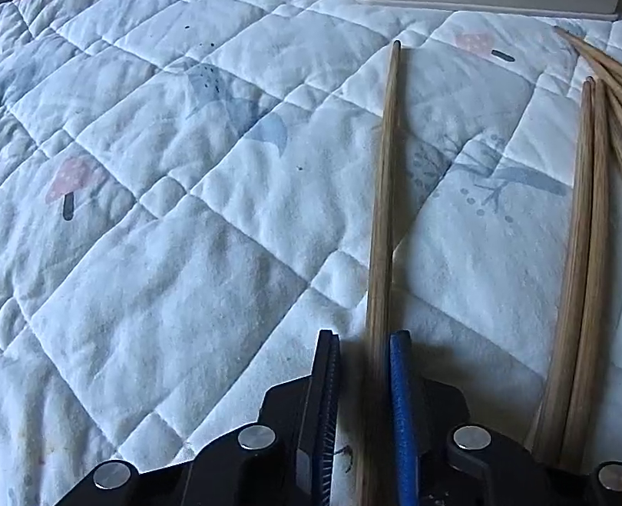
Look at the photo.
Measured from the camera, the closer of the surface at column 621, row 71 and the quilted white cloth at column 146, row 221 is the quilted white cloth at column 146, row 221.
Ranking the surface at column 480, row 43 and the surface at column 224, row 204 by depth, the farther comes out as the surface at column 480, row 43.
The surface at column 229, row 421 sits 12.2 cm from the camera.
